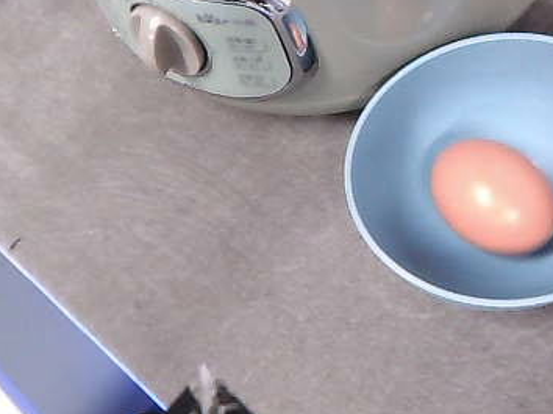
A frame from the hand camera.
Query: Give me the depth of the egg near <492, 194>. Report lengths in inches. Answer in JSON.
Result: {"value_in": 11.8}
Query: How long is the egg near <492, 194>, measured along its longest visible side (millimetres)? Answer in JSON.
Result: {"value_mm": 59}
